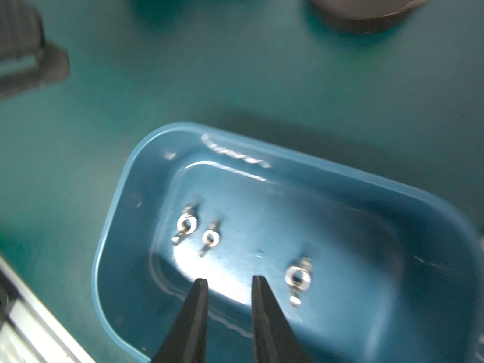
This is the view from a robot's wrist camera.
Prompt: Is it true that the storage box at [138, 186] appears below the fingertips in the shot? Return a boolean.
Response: False

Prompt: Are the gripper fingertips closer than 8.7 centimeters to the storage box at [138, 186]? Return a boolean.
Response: False

